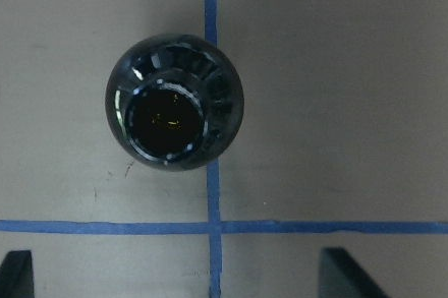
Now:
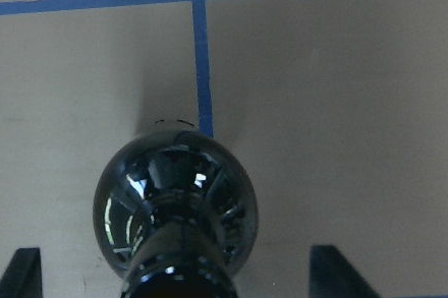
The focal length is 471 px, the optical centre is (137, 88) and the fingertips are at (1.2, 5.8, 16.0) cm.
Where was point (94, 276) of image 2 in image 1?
[104, 188]
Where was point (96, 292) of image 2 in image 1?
[105, 203]
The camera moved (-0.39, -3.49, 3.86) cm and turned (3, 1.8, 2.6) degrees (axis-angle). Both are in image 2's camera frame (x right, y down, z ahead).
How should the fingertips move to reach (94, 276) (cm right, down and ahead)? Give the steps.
Same point in image 1: (104, 188)
Lens distortion: small
With the camera's turn undone = (104, 188) rotated by (-3, -1.8, -2.6) degrees = (94, 216)
Parallax in y = 216 - 276 = -60 px
Pixels from centre = 216 - 88 = 128 px
Depth = (focal length * move down - pixels from centre * move ahead) / parallax = (471 * (-3.49) - 128 * 3.86) / (-60) = (-1643.79 - 494.08) / (-60) = -2137.87 / (-60) = 35.6 cm
Right of the camera = (x - centre x) * depth / focal length = (94 - 137) * 35.6 / 471 = -3.3 cm
Down from the camera = (y - centre y) * depth / focal length = (276 - 88) * 35.6 / 471 = 14.2 cm
From the fingertips = (right, down, depth) - fingertips = (-3.3, 14.2, 35.6) - (1.2, 5.8, 16.0) = (-4.5, 8.4, 19.6) cm
Would the fingertips close on that exact spot? no
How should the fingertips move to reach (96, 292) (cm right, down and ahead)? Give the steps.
Same point in image 1: (105, 203)
Lens distortion: small
With the camera's turn undone = (105, 203) rotated by (-3, -1.8, -2.6) degrees = (95, 232)
Parallax in y = 232 - 292 = -60 px
Pixels from centre = 232 - 88 = 144 px
Depth = (focal length * move down - pixels from centre * move ahead) / parallax = (471 * (-3.49) - 144 * 3.86) / (-60) = (-1643.79 - 555.84) / (-60) = -2199.63 / (-60) = 36.7 cm
Right of the camera = (x - centre x) * depth / focal length = (96 - 137) * 36.7 / 471 = -3.2 cm
Down from the camera = (y - centre y) * depth / focal length = (292 - 88) * 36.7 / 471 = 15.9 cm
From the fingertips = (right, down, depth) - fingertips = (-3.2, 15.9, 36.7) - (1.2, 5.8, 16.0) = (-4.4, 10.1, 20.7) cm
Would the fingertips close on that exact spot? no
